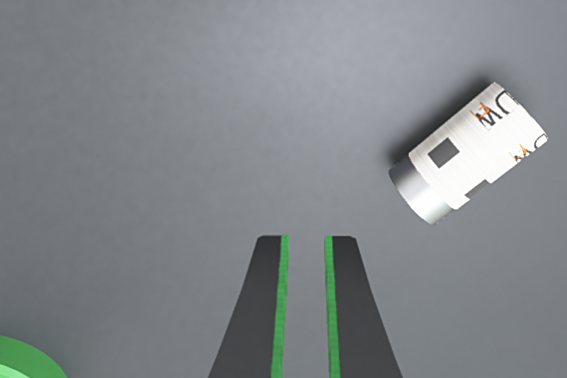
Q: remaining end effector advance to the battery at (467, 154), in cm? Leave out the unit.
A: 8.4
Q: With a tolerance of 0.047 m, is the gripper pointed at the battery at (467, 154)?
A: no
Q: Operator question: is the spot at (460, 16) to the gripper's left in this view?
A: no
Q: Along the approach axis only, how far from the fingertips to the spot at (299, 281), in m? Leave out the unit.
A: 0.108
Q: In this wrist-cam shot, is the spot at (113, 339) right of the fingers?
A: no
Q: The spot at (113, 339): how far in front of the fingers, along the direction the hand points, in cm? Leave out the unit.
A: 10.2
